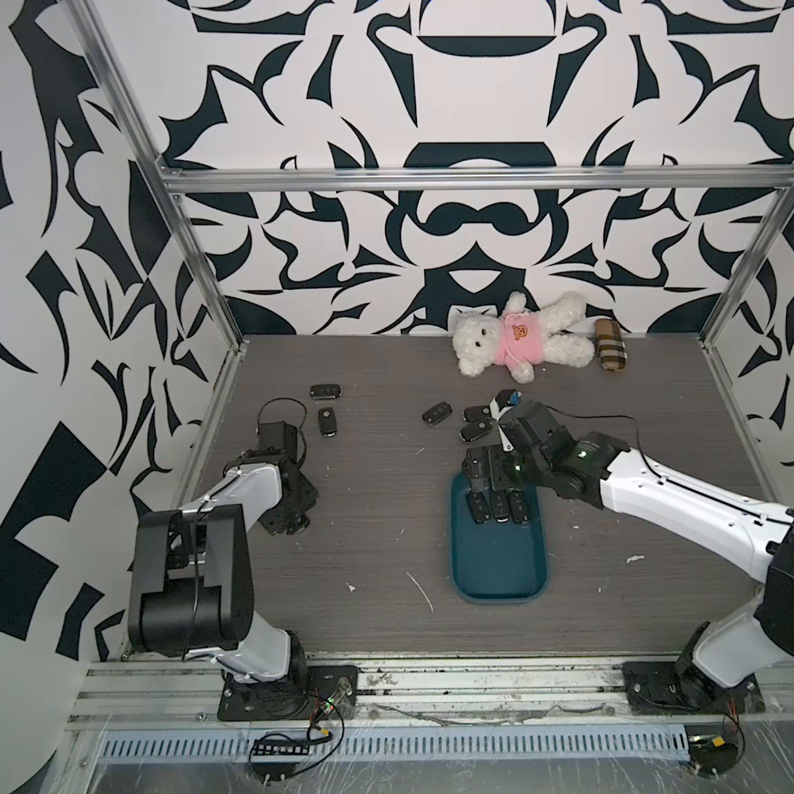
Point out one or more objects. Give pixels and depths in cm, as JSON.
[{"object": "white teddy bear pink shirt", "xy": [519, 339], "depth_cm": 111.7}, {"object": "teal plastic storage tray", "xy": [505, 563], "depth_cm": 87.5}, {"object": "brown plaid cylinder toy", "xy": [612, 350], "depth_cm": 115.6}, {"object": "black key fob tilted", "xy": [435, 413], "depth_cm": 106.3}]
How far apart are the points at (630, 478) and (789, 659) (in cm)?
21.7
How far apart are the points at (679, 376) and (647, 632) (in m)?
0.60
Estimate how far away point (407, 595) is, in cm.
85.4
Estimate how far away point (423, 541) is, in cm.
90.2
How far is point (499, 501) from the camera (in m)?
0.94
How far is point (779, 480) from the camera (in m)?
1.03
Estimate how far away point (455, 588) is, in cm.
79.7
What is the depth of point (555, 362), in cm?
112.8
